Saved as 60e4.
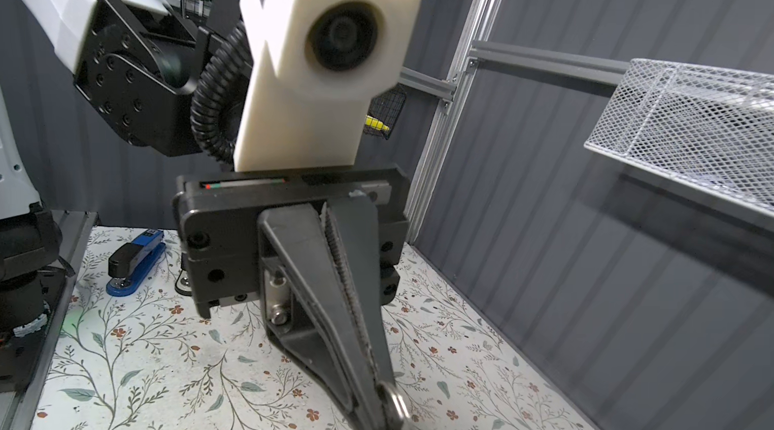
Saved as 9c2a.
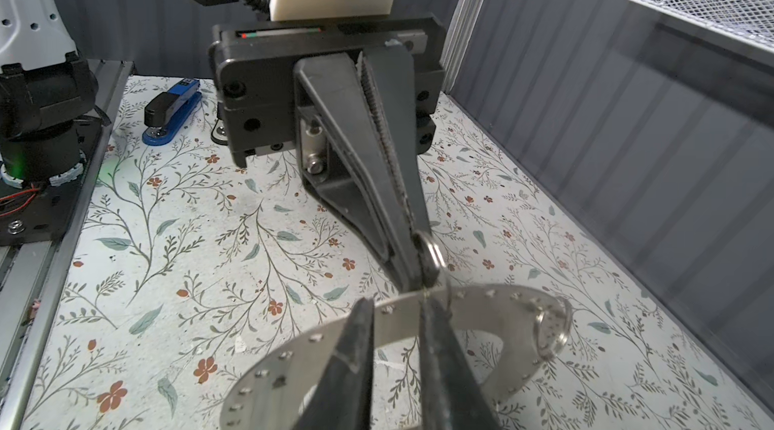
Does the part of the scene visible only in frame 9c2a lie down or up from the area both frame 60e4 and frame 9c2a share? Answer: down
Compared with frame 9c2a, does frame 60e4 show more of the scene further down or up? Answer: up
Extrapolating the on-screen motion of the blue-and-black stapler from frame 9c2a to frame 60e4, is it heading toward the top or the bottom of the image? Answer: the bottom
